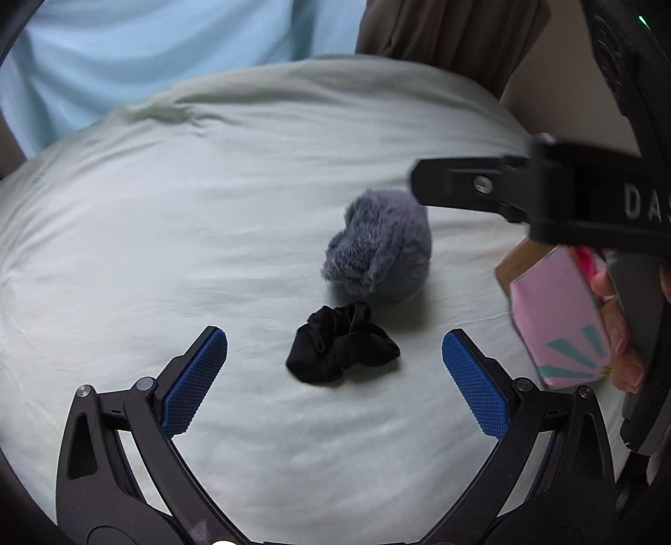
Prompt: Distance of the pale green bed sheet at 168,235 relative to the fluffy grey-blue roll at 380,247 in millimetres?
Response: Roughly 204 mm

Prompt: Which is the closer of the two, the black scrunchie at 342,344 or the pale green bed sheet at 168,235?
Response: The black scrunchie

Prompt: Which is closest to the camera between the spot at 341,374 and the spot at 313,66?
Response: The spot at 341,374

Prompt: Is the fluffy grey-blue roll at 380,247 at a shallower depth than the spot at 395,50?
Response: Yep

